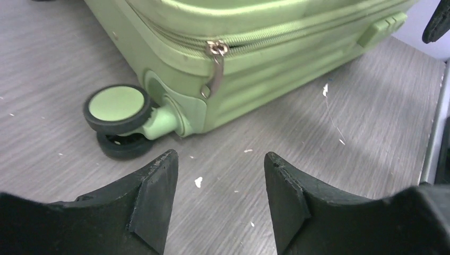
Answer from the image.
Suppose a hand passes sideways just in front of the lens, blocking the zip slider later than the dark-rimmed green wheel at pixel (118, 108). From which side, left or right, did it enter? Left
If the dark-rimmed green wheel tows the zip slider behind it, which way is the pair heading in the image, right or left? Left
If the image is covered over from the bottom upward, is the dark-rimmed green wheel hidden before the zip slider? Yes
